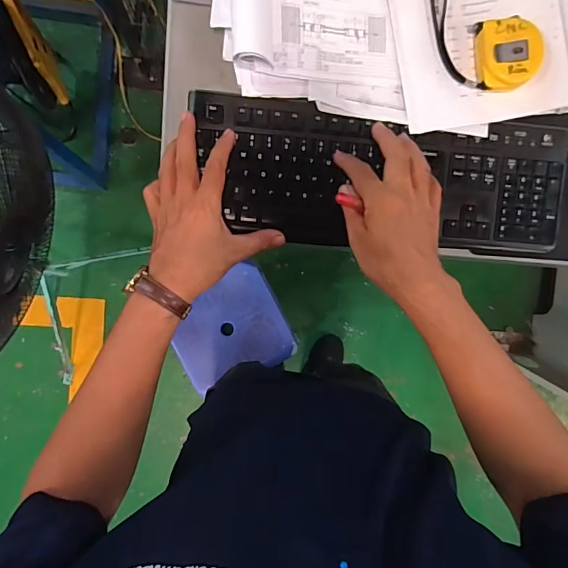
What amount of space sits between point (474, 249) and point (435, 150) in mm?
127

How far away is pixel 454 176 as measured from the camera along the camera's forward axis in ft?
1.650

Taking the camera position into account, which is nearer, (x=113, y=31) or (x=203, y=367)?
(x=203, y=367)

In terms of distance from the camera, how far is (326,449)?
35.8cm

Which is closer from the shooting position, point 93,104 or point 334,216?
point 334,216

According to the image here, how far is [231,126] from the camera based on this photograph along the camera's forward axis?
477mm

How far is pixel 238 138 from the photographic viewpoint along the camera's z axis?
0.478 m

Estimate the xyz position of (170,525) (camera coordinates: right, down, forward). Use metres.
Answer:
(-0.077, 0.163, 0.274)

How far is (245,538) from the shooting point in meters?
0.248

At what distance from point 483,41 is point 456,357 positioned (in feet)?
1.161

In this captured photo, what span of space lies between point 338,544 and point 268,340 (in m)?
0.765

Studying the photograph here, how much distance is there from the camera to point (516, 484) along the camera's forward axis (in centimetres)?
36.9

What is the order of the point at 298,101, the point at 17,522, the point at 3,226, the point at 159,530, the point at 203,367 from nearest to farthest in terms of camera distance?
1. the point at 159,530
2. the point at 17,522
3. the point at 298,101
4. the point at 3,226
5. the point at 203,367

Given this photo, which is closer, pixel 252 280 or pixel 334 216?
pixel 334 216

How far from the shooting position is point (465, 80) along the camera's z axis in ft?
1.609

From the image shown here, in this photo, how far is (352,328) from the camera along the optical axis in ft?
5.239

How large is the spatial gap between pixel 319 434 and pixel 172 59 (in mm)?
436

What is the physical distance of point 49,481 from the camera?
379mm

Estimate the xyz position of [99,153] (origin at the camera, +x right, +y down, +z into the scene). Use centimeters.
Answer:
(-64.3, -45.0, 152.3)

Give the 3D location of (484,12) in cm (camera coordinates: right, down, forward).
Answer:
(23.1, -31.0, 50.2)

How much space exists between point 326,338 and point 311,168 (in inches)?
44.25

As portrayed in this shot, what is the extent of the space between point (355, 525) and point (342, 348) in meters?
1.353

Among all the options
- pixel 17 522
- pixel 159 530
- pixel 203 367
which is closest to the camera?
pixel 159 530
